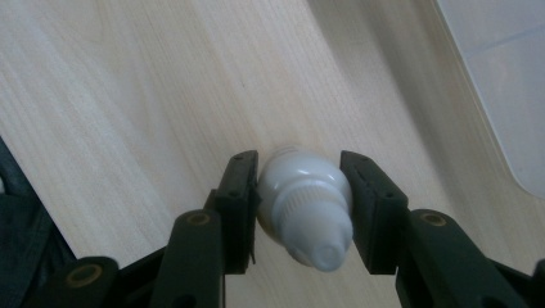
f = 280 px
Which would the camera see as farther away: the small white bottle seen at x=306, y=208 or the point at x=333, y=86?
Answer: point at x=333, y=86
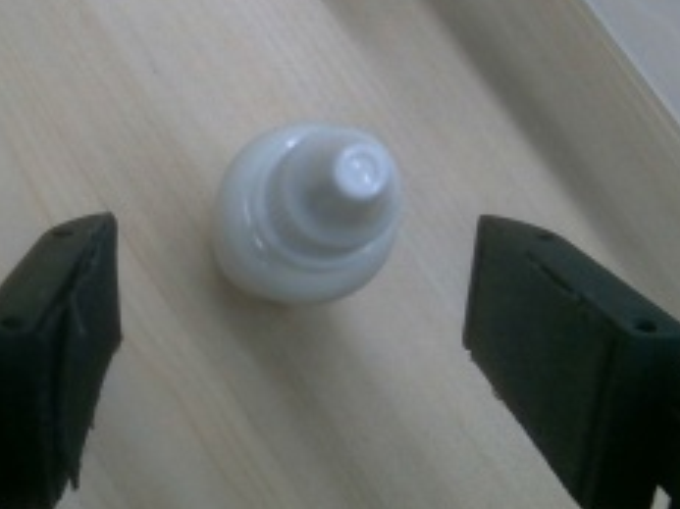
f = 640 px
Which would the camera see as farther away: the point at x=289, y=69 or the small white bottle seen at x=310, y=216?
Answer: point at x=289, y=69
